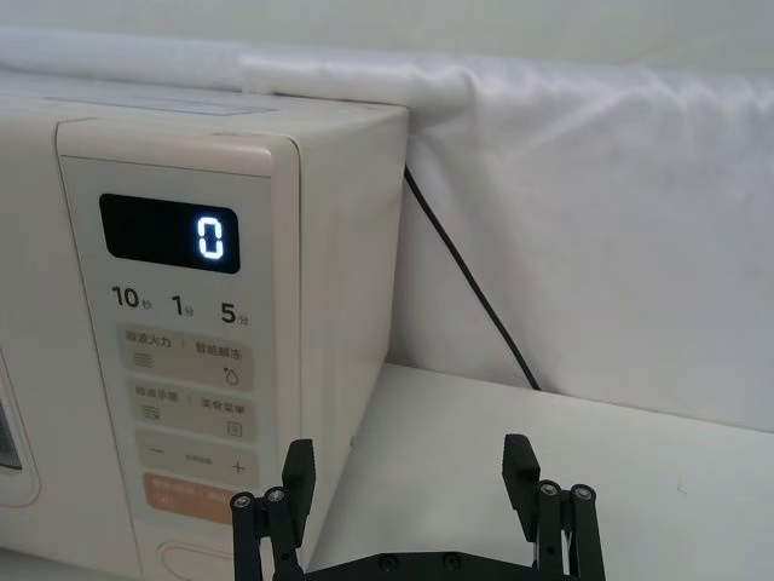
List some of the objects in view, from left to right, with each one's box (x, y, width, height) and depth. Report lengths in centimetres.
1. white microwave oven: [0, 74, 408, 507], 17.4 cm
2. white cloth: [0, 30, 774, 401], 39.4 cm
3. white cloth: [0, 0, 774, 74], 42.9 cm

